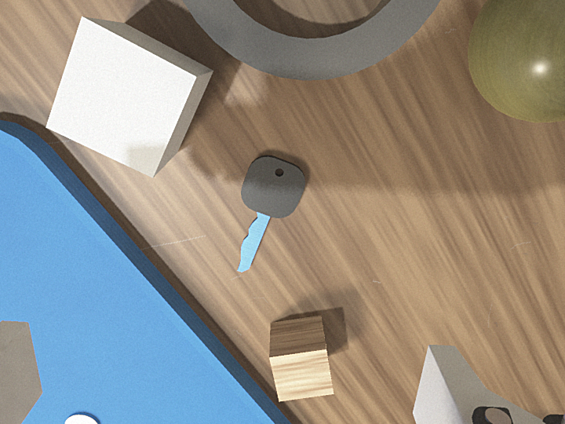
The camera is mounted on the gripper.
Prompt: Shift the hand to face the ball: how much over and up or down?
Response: Right: 90 mm; up: 71 mm.

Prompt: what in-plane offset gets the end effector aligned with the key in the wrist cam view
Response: Right: 6 mm; up: 7 mm.

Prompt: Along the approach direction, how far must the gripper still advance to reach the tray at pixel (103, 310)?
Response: 103 mm.

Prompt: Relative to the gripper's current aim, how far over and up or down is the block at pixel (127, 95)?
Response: Left: 41 mm; up: 59 mm.

